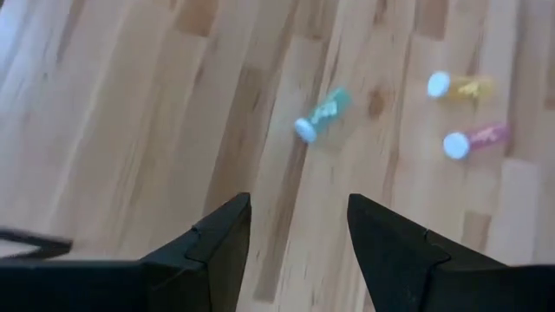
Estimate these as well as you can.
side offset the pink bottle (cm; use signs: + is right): +17.6
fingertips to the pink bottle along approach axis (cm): 17.7
